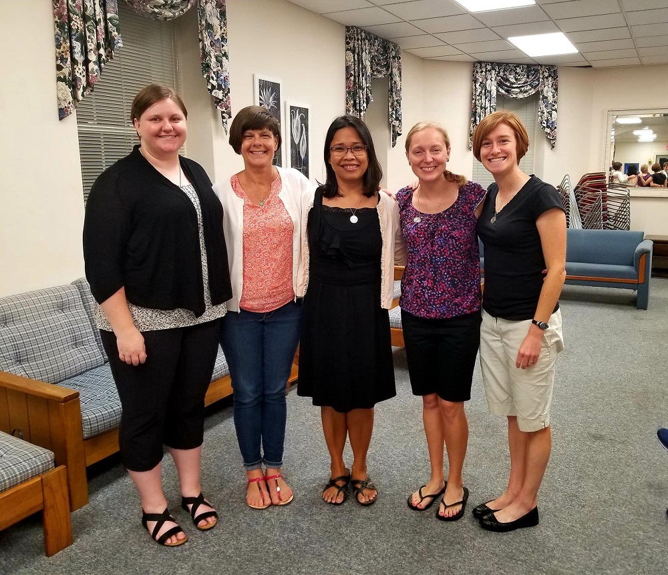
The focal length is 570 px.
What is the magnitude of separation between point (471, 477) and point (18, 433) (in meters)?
1.92

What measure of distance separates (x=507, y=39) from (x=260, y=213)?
207 inches

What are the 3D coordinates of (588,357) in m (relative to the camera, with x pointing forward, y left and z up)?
(4.27, -1.91, -0.53)

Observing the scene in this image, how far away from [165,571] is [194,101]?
3241mm

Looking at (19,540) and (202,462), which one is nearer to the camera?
(19,540)

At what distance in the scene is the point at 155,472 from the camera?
2062 millimetres

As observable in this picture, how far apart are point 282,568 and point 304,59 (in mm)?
4381

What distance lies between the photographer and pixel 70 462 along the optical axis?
7.20ft

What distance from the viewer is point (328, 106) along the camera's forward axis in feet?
18.1

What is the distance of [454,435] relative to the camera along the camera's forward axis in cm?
216

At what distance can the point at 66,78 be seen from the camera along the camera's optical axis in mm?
2977

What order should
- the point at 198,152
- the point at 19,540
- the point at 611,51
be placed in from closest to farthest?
the point at 19,540
the point at 198,152
the point at 611,51

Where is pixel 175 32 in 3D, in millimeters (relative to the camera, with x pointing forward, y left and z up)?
(4070, 1139, 1835)

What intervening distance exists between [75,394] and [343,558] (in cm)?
117

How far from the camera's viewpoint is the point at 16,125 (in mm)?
2820

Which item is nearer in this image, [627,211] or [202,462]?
[202,462]

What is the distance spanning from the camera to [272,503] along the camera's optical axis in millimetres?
2289

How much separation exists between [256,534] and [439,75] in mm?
6755

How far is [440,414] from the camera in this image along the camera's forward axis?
7.20 feet

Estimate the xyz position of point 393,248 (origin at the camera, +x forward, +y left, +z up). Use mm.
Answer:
(2146, -226, 148)

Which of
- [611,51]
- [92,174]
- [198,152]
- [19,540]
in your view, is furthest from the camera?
[611,51]

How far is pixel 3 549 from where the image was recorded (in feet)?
6.61

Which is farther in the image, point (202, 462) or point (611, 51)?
point (611, 51)
